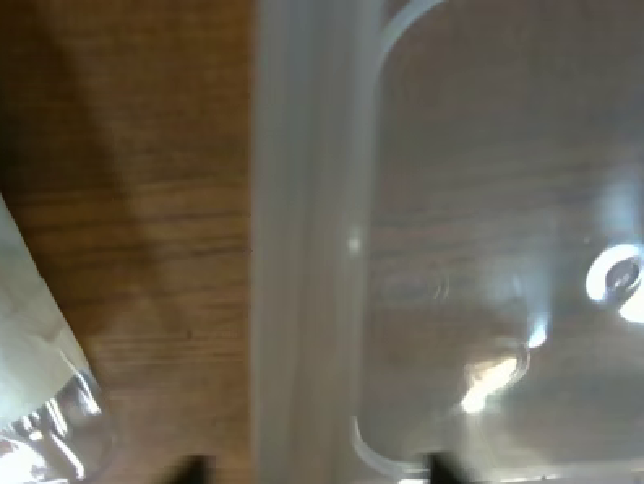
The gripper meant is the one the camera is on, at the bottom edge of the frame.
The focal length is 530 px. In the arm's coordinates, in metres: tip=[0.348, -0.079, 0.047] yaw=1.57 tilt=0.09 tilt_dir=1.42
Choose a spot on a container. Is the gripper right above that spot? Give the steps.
Container: at (544, 220)
Spot straight below the gripper: (301, 320)
Offset right in the image: about 0.065 m
Offset up in the image: about 0.028 m
Image right, in the arm's axes = (cos(yaw), sin(yaw)) = (cos(1.57), sin(1.57)) = (0.001, 1.000)
Image up, in the arm's axes = (-sin(yaw), cos(yaw)) = (-1.000, 0.001)
Move = offset right * image right + offset up * image up = 0.065 * (0.001, 1.000) + 0.028 * (-1.000, 0.001) = (-0.028, 0.065) m
New position = tip + move = (0.348, -0.079) + (-0.028, 0.065) = (0.320, -0.014) m
Length of the move = sqrt((-0.028)^2 + 0.065^2) = 0.071 m
Lined up (within 0.02 m)? 0.071 >= 0.02, so no
